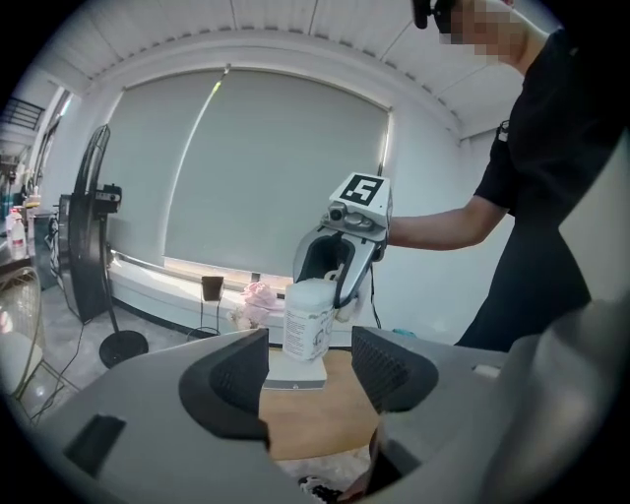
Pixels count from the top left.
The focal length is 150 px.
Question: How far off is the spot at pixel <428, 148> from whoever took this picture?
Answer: 1119 mm

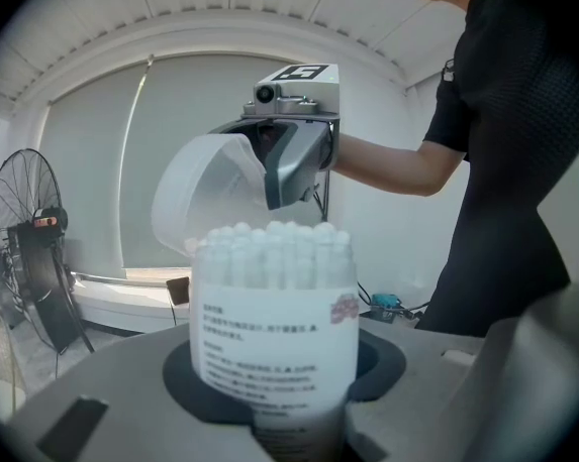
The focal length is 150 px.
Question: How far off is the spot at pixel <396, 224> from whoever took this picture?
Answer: 1341 mm

